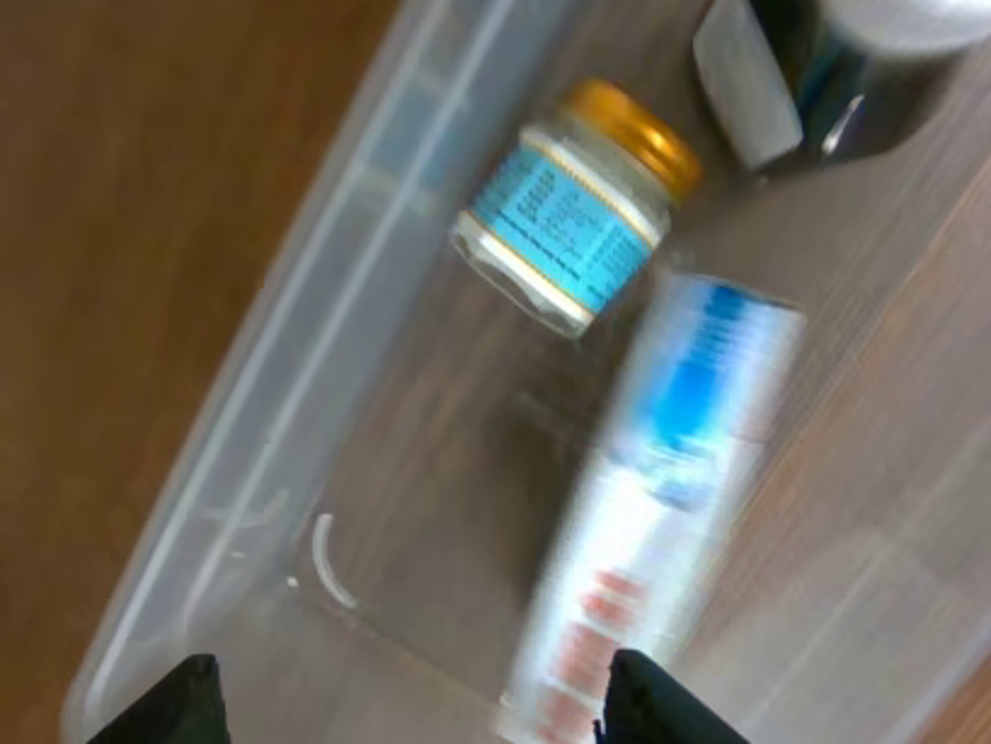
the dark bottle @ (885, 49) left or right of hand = right
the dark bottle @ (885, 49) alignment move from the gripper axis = right: 3 inches, up: 3 inches
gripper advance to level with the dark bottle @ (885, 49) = 2 inches
